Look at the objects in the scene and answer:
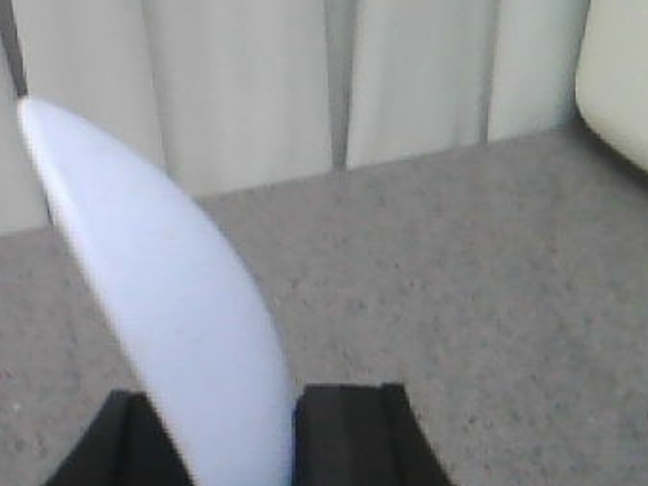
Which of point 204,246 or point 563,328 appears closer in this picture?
point 204,246

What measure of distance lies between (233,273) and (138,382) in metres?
0.46

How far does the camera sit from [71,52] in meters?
0.63

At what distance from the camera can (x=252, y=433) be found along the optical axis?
99 mm

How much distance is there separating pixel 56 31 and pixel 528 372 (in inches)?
14.62

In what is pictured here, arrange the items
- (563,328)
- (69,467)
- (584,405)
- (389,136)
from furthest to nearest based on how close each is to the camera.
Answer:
(389,136) → (563,328) → (584,405) → (69,467)

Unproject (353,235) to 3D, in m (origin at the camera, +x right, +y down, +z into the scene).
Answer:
(0.021, -0.005, 0.683)

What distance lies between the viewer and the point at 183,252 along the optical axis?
10.2 cm

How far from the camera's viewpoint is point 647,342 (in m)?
0.58

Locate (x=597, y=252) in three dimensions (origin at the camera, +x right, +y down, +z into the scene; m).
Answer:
(0.185, 0.006, 0.659)

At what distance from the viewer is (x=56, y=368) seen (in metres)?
0.57

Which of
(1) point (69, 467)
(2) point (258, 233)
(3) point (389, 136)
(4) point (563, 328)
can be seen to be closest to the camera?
(1) point (69, 467)

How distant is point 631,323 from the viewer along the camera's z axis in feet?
1.96

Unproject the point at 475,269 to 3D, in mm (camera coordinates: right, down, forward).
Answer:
(102, 18, 645)

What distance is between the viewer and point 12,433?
1.717 ft

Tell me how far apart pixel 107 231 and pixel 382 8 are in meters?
0.62

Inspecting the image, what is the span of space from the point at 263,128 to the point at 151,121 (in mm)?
87

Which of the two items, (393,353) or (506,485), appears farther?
(393,353)

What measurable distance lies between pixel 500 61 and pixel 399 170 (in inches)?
4.64

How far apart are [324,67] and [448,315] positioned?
0.22m

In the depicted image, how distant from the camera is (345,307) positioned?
61.4cm

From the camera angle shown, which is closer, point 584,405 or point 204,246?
point 204,246

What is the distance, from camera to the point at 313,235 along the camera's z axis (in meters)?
0.68
